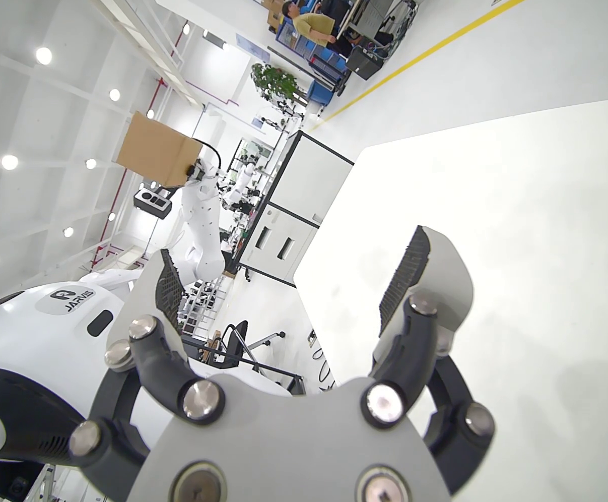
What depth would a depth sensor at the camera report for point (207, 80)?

5.50 m

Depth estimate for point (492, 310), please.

0.31 m

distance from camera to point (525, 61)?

1.17 m

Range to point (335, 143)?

3.86 m

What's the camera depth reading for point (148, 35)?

3.43 m

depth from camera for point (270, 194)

1.18 m

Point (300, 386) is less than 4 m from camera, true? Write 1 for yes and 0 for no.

1

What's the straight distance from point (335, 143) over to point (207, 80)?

4.12 m

